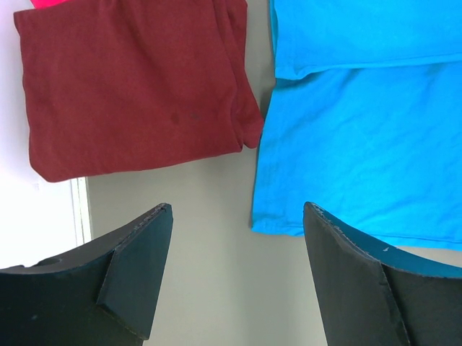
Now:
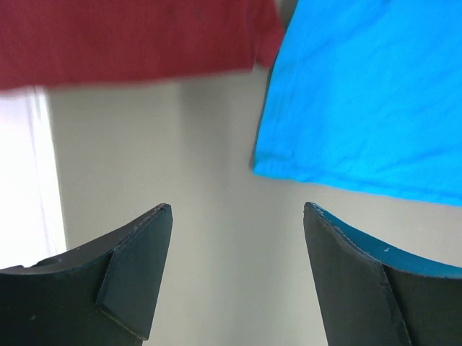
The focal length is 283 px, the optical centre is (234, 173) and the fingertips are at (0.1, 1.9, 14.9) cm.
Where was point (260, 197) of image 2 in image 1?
[260, 251]
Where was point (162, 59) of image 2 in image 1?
[171, 151]
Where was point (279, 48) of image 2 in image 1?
[261, 132]
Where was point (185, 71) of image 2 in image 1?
[189, 158]
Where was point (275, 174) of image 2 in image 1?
[270, 230]
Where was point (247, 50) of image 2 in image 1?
[234, 138]
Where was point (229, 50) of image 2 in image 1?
[220, 140]
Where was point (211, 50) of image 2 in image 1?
[207, 141]
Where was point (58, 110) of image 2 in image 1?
[96, 194]
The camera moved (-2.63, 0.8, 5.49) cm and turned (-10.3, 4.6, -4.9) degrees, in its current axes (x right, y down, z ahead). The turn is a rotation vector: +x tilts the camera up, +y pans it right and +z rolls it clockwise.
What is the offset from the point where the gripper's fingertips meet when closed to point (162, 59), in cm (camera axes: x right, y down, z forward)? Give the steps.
In image 1: (171, 151)
Lens distortion: small
Without the rotation = (171, 151) rotated by (10.3, -4.6, 4.9) degrees = (149, 91)
Shift in y = 91 - 59 = 32 px
Pixels from centre = 91 - 173 = -82 px
Depth = (focal length * move down - pixels from centre * move ahead) / shift = (283 * 0.8 - (-82) * 5.49) / 32 = (226.4 - (-450.18)) / 32 = 676.58 / 32 = 21.1 cm
Right of the camera ~ -5.5 cm
Down from the camera ~ -8.6 cm
Offset = (right, down, depth) - fingertips = (-5.5, -8.6, 21.1) - (0.1, 1.9, 14.9) = (-5.6, -10.5, 6.2) cm
Would the fingertips close on that exact spot? no
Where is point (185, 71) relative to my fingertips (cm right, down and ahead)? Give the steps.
In image 1: (189, 158)
Lens distortion: small
Without the rotation = (189, 158) rotated by (10.3, -4.6, 4.9) degrees = (167, 100)
Shift in y = 100 - 71 = 29 px
Pixels from centre = 100 - 173 = -73 px
Depth = (focal length * move down - pixels from centre * move ahead) / shift = (283 * 0.8 - (-73) * 5.49) / 29 = (226.4 - (-400.77)) / 29 = 627.17 / 29 = 21.6 cm
Right of the camera = (x - centre x) * depth / focal length = (185 - 234) * 21.6 / 283 = -3.7 cm
Down from the camera = (y - centre y) * depth / focal length = (71 - 173) * 21.6 / 283 = -7.8 cm
Offset = (right, down, depth) - fingertips = (-3.7, -7.8, 21.6) - (0.1, 1.9, 14.9) = (-3.8, -9.7, 6.7) cm
Would the fingertips close on that exact spot? no
